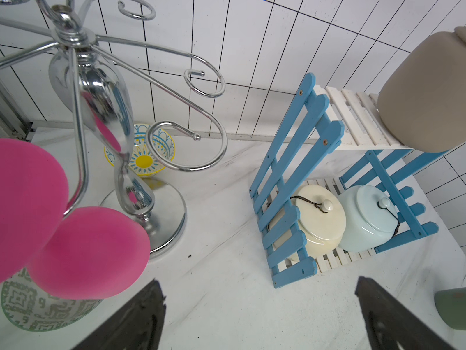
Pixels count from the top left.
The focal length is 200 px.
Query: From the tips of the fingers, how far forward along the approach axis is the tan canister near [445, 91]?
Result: 6.1 in
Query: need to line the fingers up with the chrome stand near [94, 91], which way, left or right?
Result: Left
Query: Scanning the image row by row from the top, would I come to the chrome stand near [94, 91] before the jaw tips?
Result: Yes
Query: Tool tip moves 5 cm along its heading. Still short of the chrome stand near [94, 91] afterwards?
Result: Yes
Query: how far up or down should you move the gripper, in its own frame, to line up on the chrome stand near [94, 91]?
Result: Up by 2.9 in
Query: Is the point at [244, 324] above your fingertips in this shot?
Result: No
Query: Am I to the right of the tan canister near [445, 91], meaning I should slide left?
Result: No
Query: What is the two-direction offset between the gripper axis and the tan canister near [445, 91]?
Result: Right by 7.7 in, up by 2.8 in
